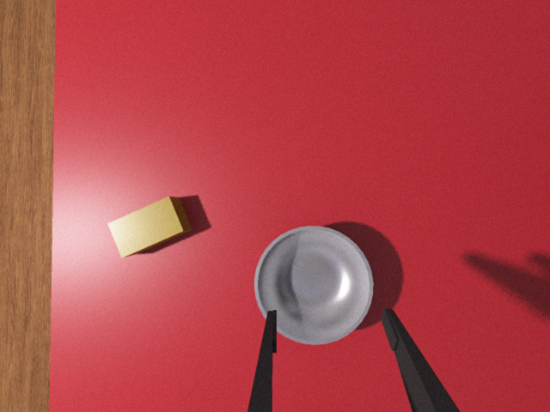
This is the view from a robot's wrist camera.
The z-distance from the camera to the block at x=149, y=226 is 28cm.
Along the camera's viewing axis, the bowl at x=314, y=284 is 28cm out.
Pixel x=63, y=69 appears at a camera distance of 31cm.
